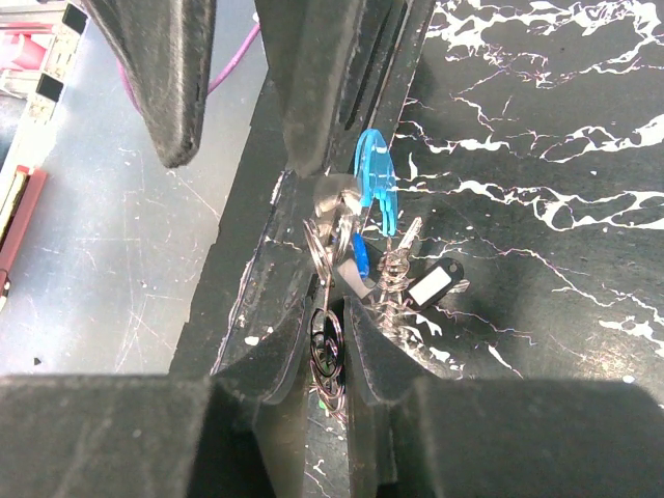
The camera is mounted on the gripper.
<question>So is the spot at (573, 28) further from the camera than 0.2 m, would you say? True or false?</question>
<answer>true</answer>
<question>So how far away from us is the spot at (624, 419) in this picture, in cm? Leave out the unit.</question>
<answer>3.1</answer>
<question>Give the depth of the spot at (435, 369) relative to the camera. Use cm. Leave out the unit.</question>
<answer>28.8</answer>
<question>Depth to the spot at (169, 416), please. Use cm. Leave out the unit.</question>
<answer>3.1</answer>
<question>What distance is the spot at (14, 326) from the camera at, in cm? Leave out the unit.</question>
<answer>53.2</answer>
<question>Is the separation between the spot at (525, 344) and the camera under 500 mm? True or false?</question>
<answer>true</answer>
